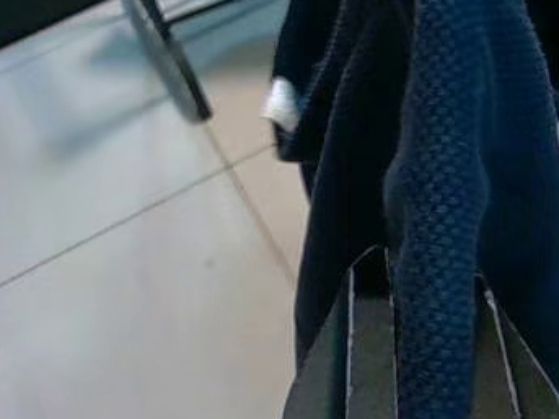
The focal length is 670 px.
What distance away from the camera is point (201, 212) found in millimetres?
1091

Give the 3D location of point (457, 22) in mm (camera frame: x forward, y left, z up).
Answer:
(75, -21, 22)

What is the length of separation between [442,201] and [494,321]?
0.054 feet

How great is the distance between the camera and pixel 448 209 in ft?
0.240

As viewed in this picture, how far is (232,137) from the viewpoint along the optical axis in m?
1.164

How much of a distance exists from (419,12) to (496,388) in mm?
45

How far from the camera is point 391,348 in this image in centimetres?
7.5

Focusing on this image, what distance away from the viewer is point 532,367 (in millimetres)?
74

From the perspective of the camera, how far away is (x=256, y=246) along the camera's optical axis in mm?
1037

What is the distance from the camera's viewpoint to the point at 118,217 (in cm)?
111.9

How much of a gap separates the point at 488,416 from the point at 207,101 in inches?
44.97

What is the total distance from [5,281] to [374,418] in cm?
112.7

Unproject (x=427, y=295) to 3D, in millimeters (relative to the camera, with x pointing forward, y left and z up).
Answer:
(73, -16, -10)

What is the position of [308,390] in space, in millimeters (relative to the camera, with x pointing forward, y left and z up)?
(76, -3, -20)

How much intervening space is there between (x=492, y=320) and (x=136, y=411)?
92.7cm

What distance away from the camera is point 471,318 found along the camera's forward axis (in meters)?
0.074

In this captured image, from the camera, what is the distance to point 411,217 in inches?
2.97

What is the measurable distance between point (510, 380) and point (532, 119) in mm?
40
